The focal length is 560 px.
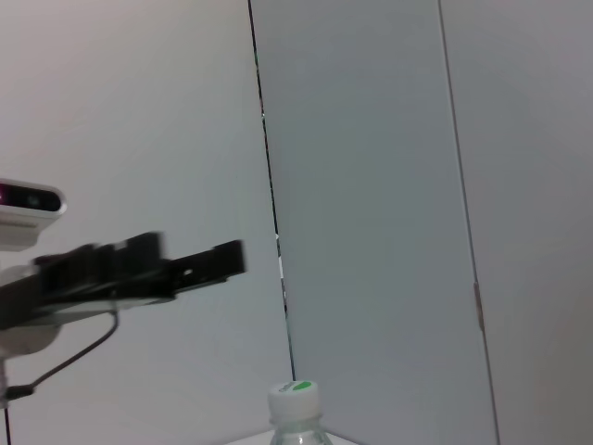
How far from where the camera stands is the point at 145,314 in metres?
0.80

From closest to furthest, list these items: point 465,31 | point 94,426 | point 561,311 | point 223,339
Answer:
point 561,311 → point 465,31 → point 94,426 → point 223,339

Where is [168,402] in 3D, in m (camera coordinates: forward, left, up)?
(0.797, 0.190, -0.252)

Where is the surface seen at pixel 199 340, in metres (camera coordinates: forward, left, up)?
(0.827, 0.151, -0.172)

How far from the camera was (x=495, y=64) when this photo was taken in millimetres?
523

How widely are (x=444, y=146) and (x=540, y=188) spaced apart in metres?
0.12

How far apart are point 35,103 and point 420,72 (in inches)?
20.01

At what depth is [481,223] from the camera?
55.0cm

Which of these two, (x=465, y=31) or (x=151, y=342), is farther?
(x=151, y=342)

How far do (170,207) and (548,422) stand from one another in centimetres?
56.4

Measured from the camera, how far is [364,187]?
70.0cm

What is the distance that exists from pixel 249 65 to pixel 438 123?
0.43m

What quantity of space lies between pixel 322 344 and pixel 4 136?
0.51m

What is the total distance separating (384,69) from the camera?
654mm

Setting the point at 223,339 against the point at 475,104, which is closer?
the point at 475,104

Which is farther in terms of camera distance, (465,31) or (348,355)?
(348,355)

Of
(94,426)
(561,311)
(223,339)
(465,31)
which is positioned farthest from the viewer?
(223,339)

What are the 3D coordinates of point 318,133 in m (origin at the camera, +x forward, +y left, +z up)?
(0.779, -0.022, 0.127)

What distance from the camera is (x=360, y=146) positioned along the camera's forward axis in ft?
2.30

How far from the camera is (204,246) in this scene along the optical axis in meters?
0.85

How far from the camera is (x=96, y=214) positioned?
0.78 m

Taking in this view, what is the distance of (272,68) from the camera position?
872mm

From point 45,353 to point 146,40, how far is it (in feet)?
1.53
